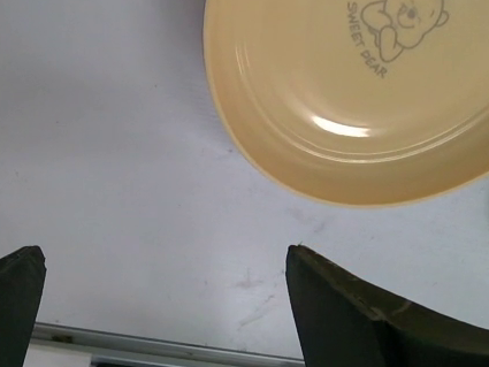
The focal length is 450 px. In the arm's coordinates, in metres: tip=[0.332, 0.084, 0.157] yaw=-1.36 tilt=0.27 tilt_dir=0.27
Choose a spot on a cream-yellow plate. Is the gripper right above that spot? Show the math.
Cream-yellow plate: at (360, 60)
Going straight down, the gripper lands at: (172, 93)
Offset right in the picture: about 0.097 m
Offset up in the picture: about 0.027 m
Picture right, in the arm's axes = (cos(yaw), sin(yaw)) = (cos(-1.36), sin(-1.36)) = (0.209, -0.978)
Picture up, in the arm's axes = (-sin(yaw), cos(yaw)) = (0.978, 0.209)
Move = offset right * picture right + offset up * picture up = 0.097 * (0.209, -0.978) + 0.027 * (0.978, 0.209) = (0.047, -0.089) m
Target = tip + move = (0.332, 0.084) + (0.047, -0.089) = (0.379, -0.005) m
Length of the move = sqrt(0.047^2 + (-0.089)^2) = 0.101 m
Lined up (within 0.02 m)? 0.101 >= 0.02, so no
